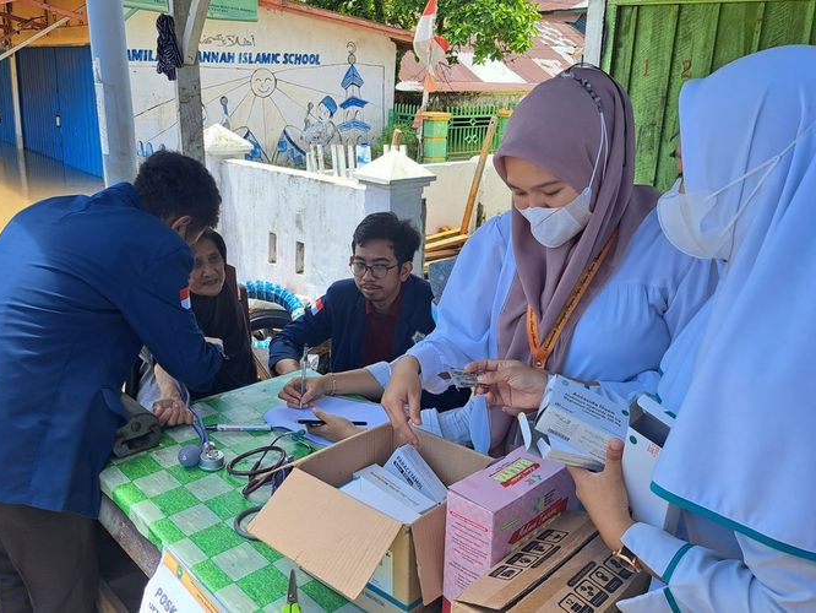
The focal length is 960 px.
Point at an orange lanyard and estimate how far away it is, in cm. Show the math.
Position in the image: (565, 313)
Edge pixels: (531, 358), (616, 233)
Size in pixels = sqrt((616 - 531)^2 + (358 - 233)^2) = 151 px
Physical size ≈ 26.1 cm
Depth = focal length * physical size / size in pixels = 960 * 26.1 / 151 = 165.9 cm
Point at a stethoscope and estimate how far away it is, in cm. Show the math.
Position in the image: (253, 473)
Edge pixels: (179, 450), (286, 476)
Size in pixels = sqrt((286 - 179)^2 + (476 - 450)^2) = 110 px
Physical size ≈ 21.2 cm
Depth = focal length * physical size / size in pixels = 960 * 21.2 / 110 = 185.0 cm
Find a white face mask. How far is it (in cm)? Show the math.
Position in the image: (565, 215)
Edge pixels: (540, 244), (605, 124)
Size in pixels = sqrt((605 - 540)^2 + (244 - 124)^2) = 136 px
Physical size ≈ 23.4 cm
Depth = focal length * physical size / size in pixels = 960 * 23.4 / 136 = 165.2 cm
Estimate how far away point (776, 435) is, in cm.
112.8
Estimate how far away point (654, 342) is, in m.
1.59
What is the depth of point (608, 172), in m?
1.62
